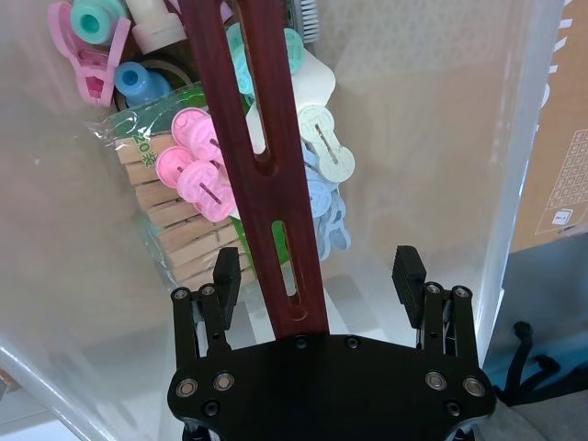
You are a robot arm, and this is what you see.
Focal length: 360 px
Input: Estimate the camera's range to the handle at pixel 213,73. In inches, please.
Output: 3.2
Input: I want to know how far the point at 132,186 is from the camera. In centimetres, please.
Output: 25.2
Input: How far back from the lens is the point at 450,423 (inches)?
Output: 3.8
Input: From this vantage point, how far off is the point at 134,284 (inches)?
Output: 11.7
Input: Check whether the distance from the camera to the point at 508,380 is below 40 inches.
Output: No
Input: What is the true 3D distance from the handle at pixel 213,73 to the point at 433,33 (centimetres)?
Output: 23.5
